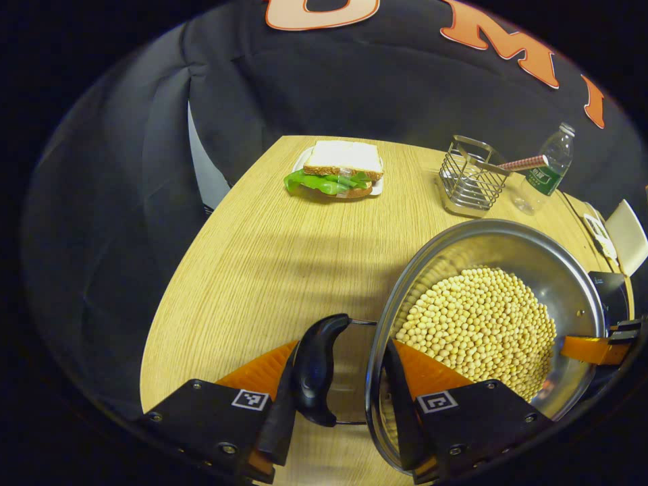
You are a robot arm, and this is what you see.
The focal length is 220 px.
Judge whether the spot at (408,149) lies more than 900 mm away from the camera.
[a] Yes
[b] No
[b] No
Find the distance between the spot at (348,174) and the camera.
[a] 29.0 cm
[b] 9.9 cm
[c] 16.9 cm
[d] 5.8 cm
[a] 29.0 cm
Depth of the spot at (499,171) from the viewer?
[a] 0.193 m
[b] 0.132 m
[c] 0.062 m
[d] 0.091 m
[a] 0.193 m
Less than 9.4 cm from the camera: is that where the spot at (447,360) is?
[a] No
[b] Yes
[a] No
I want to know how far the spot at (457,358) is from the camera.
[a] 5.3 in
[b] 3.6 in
[a] 5.3 in
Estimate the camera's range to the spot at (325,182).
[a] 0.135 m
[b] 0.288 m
[b] 0.288 m
